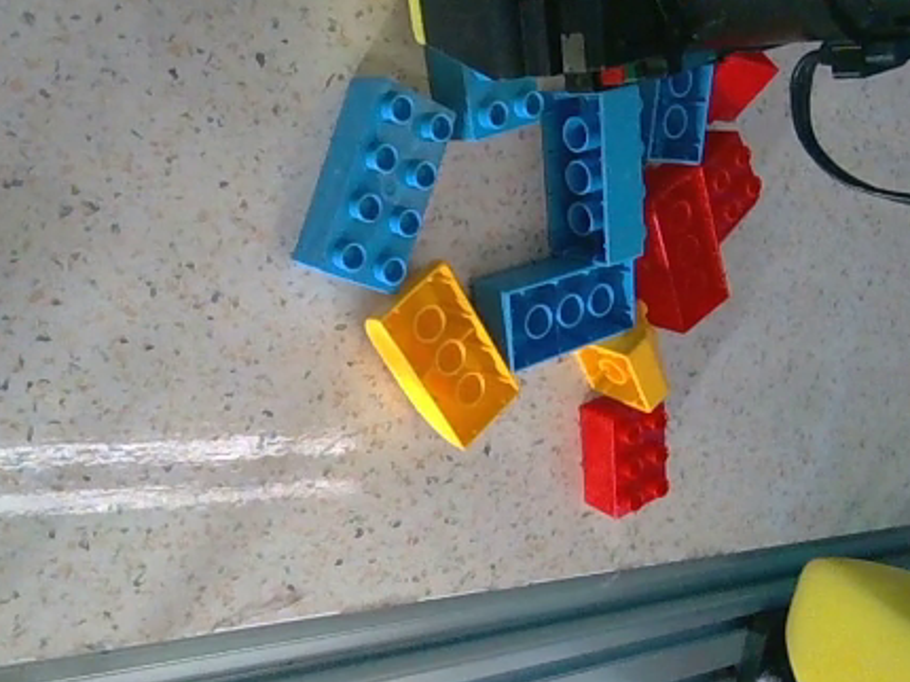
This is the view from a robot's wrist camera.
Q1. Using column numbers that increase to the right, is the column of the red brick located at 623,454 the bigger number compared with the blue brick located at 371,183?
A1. yes

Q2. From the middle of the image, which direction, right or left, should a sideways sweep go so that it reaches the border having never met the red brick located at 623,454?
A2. left

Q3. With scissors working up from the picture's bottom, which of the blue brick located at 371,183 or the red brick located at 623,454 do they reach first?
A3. the red brick

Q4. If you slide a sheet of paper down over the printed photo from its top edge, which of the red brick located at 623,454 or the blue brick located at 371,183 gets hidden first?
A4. the blue brick

